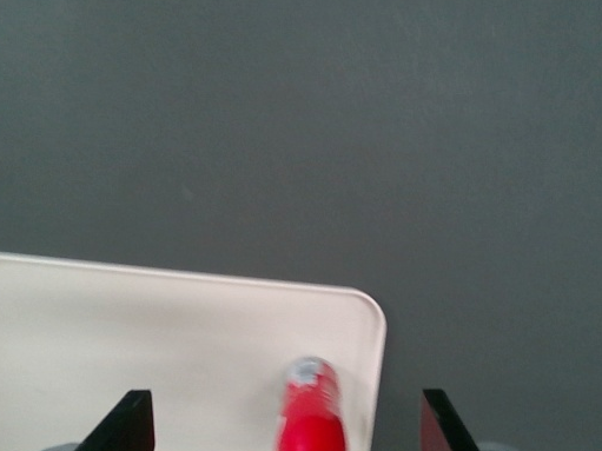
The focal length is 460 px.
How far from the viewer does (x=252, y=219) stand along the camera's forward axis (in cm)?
37.5

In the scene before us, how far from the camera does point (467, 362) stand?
0.386 metres

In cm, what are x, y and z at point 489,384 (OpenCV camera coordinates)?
(16.5, 14.0, 38.8)

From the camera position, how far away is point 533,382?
0.387 meters

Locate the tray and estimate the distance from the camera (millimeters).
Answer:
[105,337], 399 millimeters

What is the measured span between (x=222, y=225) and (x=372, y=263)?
12.9cm

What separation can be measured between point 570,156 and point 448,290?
14.7cm

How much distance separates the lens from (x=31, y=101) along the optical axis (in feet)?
1.185

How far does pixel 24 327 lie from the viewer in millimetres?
397

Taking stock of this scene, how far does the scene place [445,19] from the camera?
345 millimetres

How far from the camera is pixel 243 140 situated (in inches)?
14.22

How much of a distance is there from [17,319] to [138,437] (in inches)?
13.13

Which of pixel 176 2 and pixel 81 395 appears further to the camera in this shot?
pixel 81 395

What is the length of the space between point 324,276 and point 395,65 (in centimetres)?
17.6

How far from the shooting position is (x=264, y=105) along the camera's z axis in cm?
35.5

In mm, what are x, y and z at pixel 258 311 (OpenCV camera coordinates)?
(-36, 74, 389)

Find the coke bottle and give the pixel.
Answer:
(313, 436)
